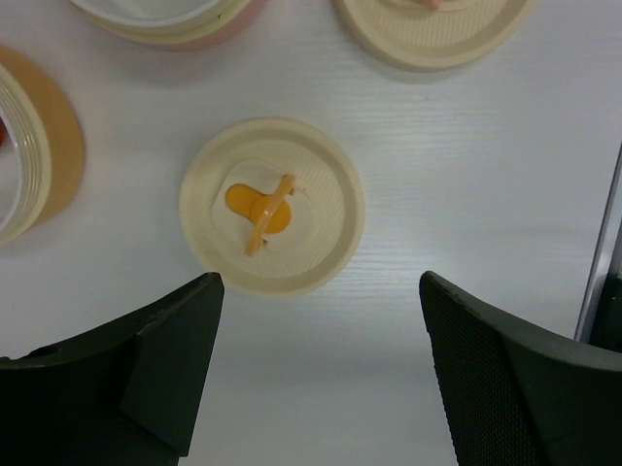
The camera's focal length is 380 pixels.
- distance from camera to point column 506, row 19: 8in.
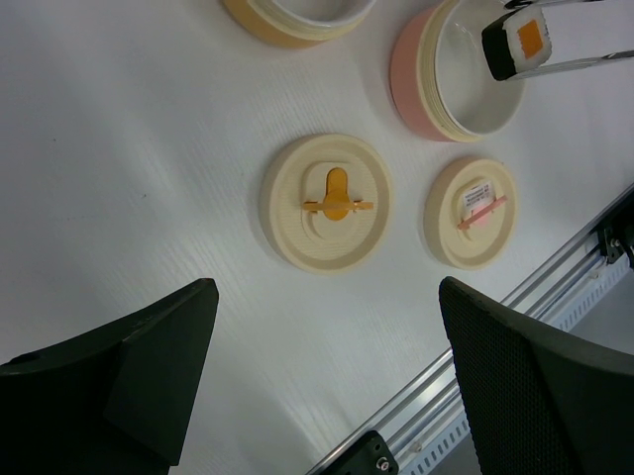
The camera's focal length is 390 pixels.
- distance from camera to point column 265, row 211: 11in.
